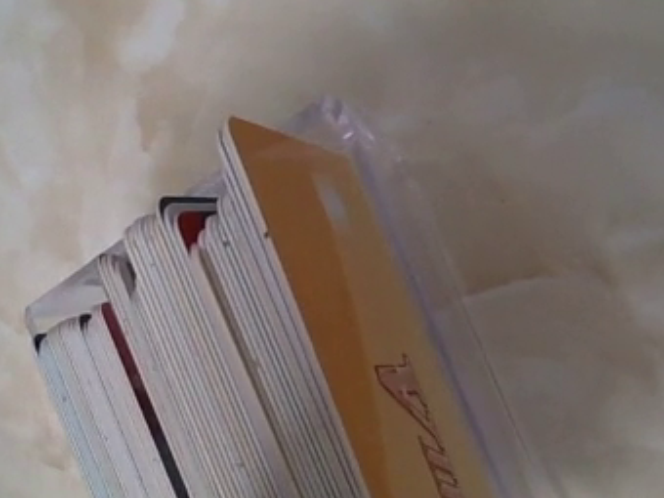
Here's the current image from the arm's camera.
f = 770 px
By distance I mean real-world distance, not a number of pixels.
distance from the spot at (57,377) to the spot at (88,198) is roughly nine centimetres
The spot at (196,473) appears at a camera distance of twelve centimetres.
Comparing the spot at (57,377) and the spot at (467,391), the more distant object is the spot at (467,391).
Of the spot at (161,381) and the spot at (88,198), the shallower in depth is the spot at (161,381).
